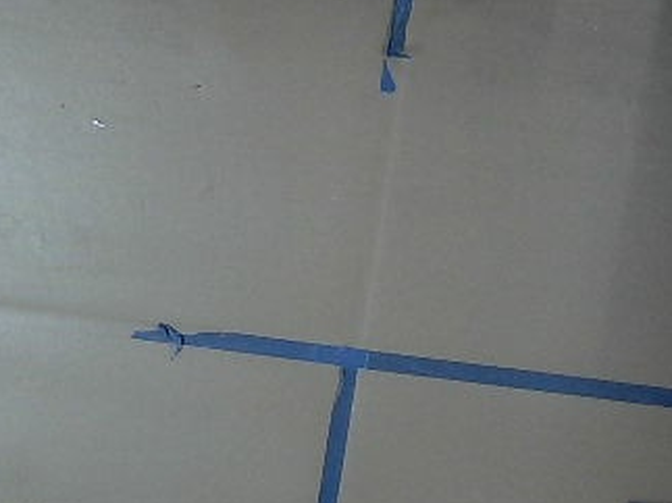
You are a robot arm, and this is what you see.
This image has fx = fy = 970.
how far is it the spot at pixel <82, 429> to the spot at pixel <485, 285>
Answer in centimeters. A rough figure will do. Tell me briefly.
It's about 22 cm.

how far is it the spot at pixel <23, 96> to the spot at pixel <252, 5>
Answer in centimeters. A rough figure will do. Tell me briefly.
It's about 12 cm.

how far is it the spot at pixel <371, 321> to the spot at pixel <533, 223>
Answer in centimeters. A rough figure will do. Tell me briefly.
It's about 9 cm.

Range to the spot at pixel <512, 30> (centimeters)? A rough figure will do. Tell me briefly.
46 cm or so.

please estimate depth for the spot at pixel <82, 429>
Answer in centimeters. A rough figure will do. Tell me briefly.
Estimated at 51 cm.

